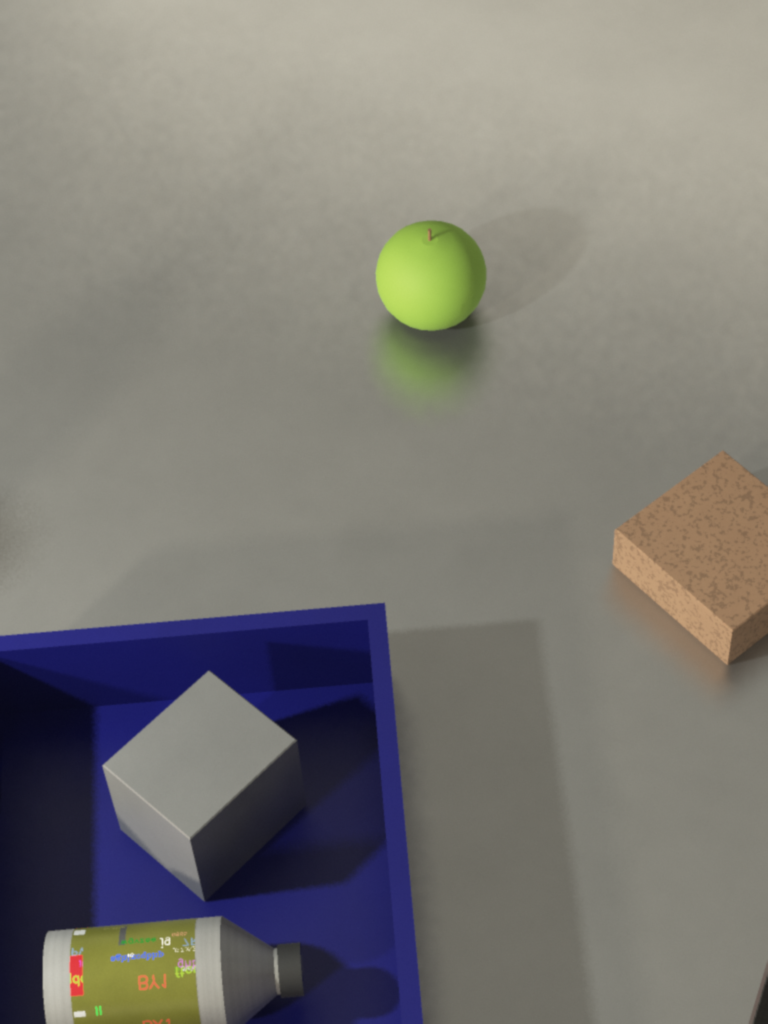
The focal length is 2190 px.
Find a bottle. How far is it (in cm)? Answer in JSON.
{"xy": [165, 973], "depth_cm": 121.8}
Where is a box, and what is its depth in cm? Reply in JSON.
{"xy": [206, 784], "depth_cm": 127.4}
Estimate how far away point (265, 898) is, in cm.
131.6
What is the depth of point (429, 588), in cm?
144.9
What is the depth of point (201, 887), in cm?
130.0
